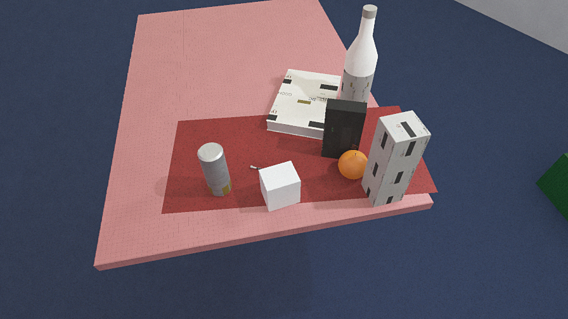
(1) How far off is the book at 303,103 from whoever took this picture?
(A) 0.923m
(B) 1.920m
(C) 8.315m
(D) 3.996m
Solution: (A) 0.923m
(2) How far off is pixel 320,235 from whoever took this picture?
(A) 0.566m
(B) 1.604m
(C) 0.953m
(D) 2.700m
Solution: (B) 1.604m
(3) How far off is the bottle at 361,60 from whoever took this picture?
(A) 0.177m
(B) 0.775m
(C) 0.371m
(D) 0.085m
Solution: (B) 0.775m
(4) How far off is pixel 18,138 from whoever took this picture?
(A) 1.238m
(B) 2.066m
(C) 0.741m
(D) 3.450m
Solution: (B) 2.066m
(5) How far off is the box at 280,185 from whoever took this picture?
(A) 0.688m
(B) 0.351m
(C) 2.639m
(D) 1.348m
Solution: (A) 0.688m
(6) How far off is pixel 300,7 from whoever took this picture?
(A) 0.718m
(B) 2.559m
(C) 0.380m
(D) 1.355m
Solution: (D) 1.355m
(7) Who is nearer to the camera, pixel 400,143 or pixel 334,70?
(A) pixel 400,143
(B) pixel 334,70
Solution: (A) pixel 400,143
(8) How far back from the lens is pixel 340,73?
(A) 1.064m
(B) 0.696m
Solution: (A) 1.064m
